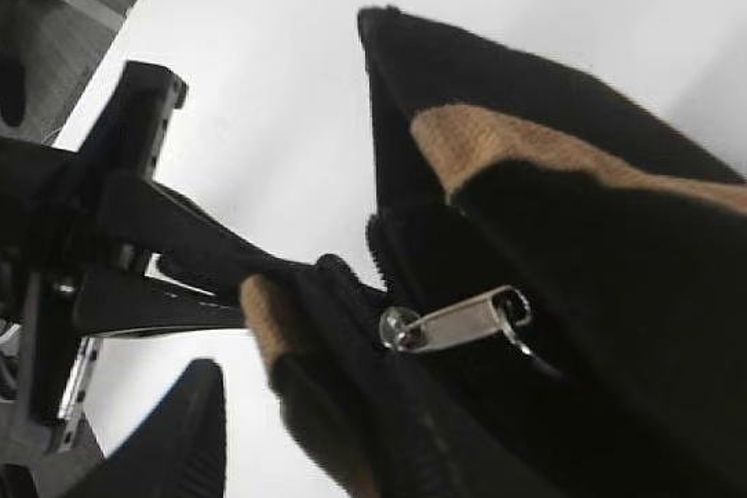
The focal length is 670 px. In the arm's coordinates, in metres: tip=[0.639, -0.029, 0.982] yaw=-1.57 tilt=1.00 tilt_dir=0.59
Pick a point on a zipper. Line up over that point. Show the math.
Zipper: at (451, 324)
Spot straight below the gripper: (360, 420)
Gap right in the picture ≈ 0.020 m
Gap up in the picture ≈ 0.016 m
Picture right, in the arm's axes = (cos(yaw), sin(yaw)) = (cos(-1.57), sin(-1.57)) = (0.001, -1.000)
Picture up, in the arm's axes = (-sin(yaw), cos(yaw)) = (1.000, 0.001)
Move = gap right × picture right + gap up × picture up = 0.020 × (0.001, -1.000) + 0.016 × (1.000, 0.001) = (0.016, -0.020) m
Target = tip + move = (0.639, -0.029) + (0.016, -0.020) = (0.655, -0.049) m
Distance to move = √(0.016² + (-0.020)²) = 0.026 m
Lined up to begin with (within 0.02 m)? 0.026 ≥ 0.02, so no
